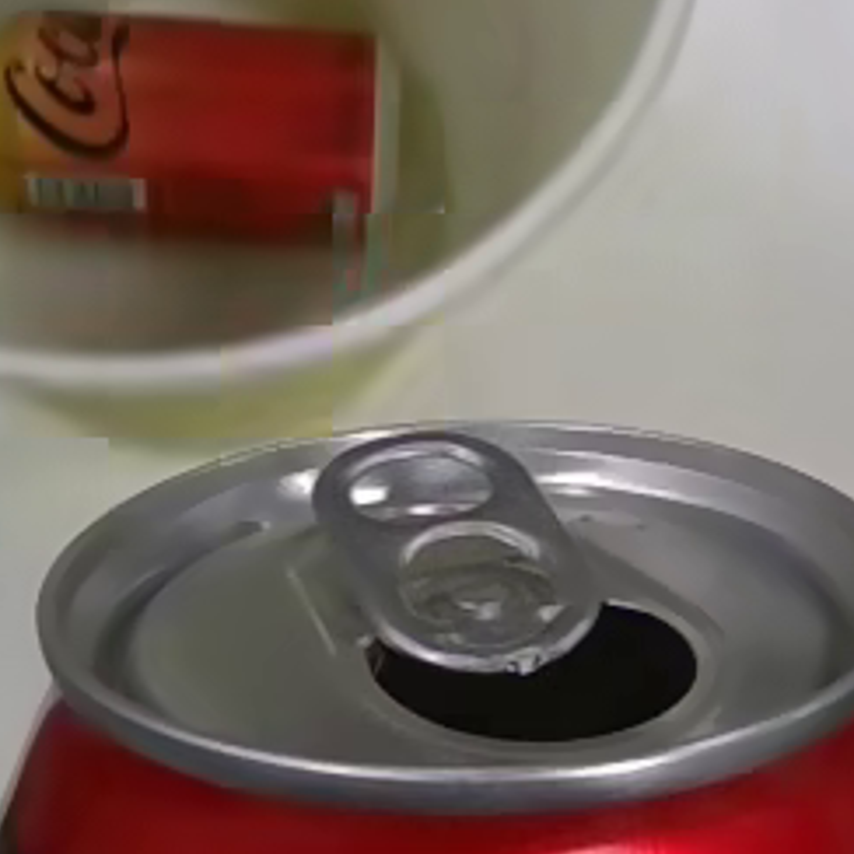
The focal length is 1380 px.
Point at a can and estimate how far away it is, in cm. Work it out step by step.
Location: (152, 124)
Opposite edges: (170, 229), (185, 23)
Apparent size = sqrt((185 - 170)**2 + (229 - 23)**2) = 207 px
True size ~ 6.0 cm
Distance from the camera = focal length * true size / apparent size = 1380 * 6.0 / 207 = 40.0 cm
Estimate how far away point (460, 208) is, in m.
0.433
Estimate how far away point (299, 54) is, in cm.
41.1
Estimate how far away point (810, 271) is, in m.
0.497
